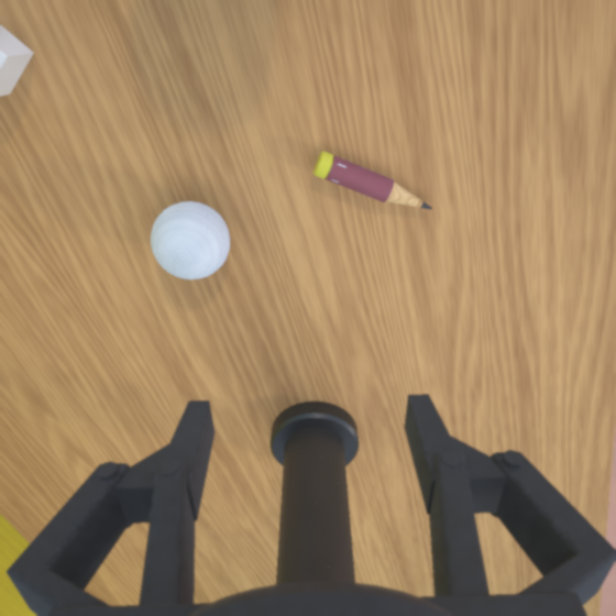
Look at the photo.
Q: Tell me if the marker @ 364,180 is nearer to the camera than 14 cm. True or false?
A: False
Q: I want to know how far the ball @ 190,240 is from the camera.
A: 32.6 cm
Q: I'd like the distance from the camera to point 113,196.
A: 36.5 cm
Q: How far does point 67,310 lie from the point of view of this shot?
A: 41.9 cm
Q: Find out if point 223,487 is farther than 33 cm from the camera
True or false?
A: True
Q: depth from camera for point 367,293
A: 40.9 cm
